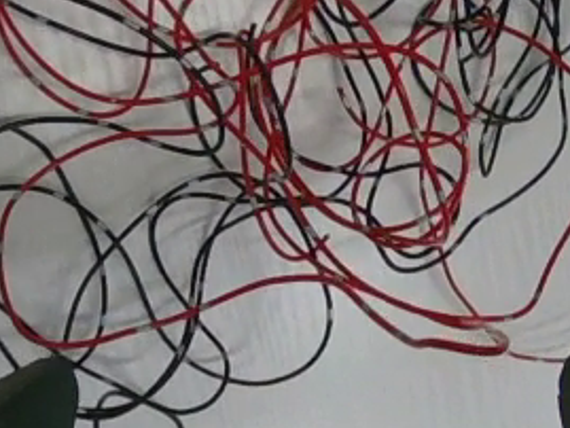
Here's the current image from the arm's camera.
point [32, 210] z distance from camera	21 centimeters.
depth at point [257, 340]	24 centimeters.
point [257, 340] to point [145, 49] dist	9 centimeters.
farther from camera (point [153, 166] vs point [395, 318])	Point [395, 318].
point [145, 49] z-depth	22 centimeters.
